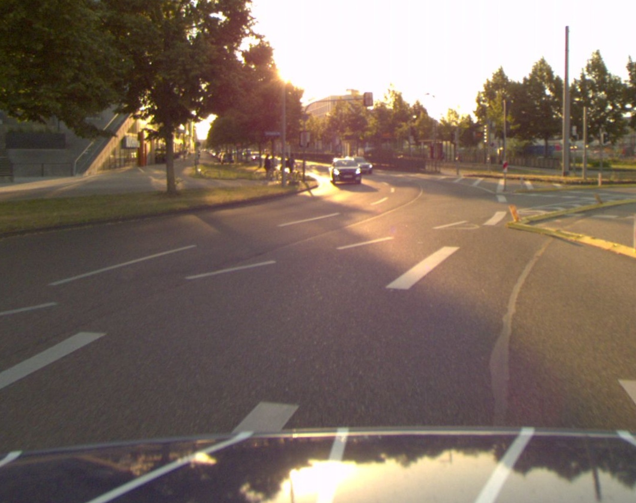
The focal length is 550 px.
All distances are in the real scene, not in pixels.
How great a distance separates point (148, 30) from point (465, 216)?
1270 centimetres

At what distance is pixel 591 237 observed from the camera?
9.95 m

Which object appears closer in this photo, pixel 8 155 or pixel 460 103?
pixel 8 155

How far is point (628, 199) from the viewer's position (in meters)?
17.4

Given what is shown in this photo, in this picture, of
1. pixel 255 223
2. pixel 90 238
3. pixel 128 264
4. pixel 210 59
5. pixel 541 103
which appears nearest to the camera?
pixel 128 264

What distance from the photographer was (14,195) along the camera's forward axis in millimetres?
23564

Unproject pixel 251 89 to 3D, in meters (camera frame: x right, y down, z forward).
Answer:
(-2.57, -6.32, 20.74)

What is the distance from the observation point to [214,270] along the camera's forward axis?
8.16 m

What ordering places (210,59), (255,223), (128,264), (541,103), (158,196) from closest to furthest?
(128,264) → (255,223) → (210,59) → (158,196) → (541,103)

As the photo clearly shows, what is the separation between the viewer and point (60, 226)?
12858 millimetres

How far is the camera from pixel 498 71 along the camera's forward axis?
240ft

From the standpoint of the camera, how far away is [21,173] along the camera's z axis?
37.4 metres

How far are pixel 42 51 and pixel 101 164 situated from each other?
3001 cm

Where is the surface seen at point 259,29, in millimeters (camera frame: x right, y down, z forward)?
(-2471, -9288, 21885)

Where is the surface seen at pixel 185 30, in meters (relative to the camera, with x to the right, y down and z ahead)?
(-4.88, -8.17, 19.43)

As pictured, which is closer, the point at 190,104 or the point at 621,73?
the point at 190,104

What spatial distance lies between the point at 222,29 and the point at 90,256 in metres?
14.9

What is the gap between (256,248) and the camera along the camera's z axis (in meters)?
9.92

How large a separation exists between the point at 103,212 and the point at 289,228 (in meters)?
7.67

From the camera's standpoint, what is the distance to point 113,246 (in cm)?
1077

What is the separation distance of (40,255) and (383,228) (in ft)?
21.9

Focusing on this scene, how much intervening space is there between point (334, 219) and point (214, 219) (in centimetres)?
323

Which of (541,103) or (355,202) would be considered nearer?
(355,202)
